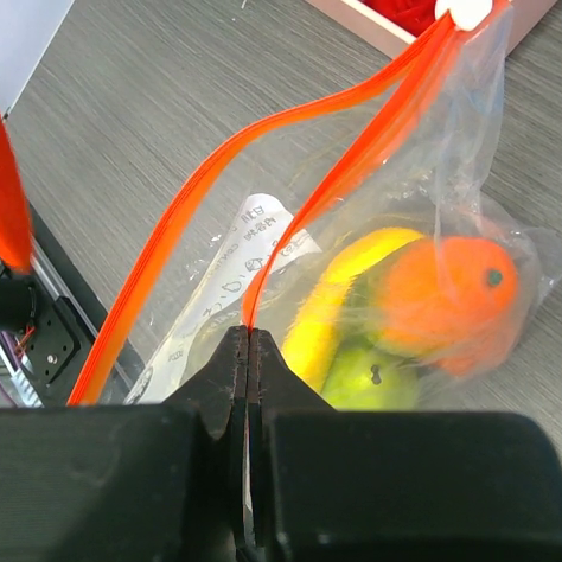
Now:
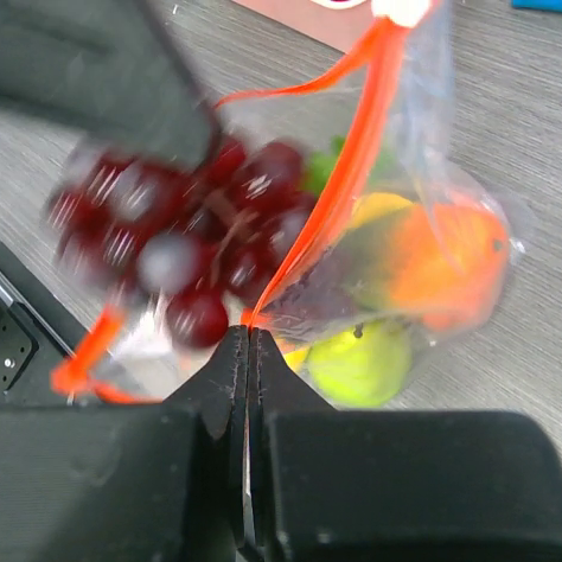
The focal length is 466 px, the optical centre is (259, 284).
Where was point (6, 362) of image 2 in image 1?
[49, 357]
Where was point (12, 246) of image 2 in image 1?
[61, 238]
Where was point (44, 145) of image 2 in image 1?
[97, 137]
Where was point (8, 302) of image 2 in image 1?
[55, 297]
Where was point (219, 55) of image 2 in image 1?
[287, 64]
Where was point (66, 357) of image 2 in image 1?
hidden
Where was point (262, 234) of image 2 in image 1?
hidden
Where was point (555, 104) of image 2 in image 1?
out of view
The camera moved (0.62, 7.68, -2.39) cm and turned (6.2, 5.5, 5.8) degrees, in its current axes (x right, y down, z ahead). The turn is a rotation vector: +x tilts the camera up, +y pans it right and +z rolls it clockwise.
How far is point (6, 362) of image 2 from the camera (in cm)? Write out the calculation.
Same point in image 1: (49, 357)
Lens distortion: small
Corrected for the turn = (49, 357) rotated by (-6.2, -5.5, -5.8) degrees = (-2, 440)
Disparity in y = 440 - 362 = 78 px
Pixels from centre = 440 - 284 = 156 px
Depth = (focal length * move down - pixels from centre * move ahead) / disparity = (466 * 7.68 - 156 * (-2.39)) / 78 = (3578.88 - (-372.84)) / 78 = 3951.72 / 78 = 50.7 cm
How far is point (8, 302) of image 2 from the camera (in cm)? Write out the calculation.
Same point in image 1: (55, 297)
Lens distortion: small
Corrected for the turn = (55, 297) rotated by (-6.2, -5.5, -5.8) degrees = (2, 374)
Disparity in y = 374 - 302 = 72 px
Pixels from centre = 374 - 284 = 90 px
Depth = (focal length * move down - pixels from centre * move ahead) / disparity = (466 * 7.68 - 90 * (-2.39)) / 72 = (3578.88 - (-215.1)) / 72 = 3793.98 / 72 = 52.7 cm
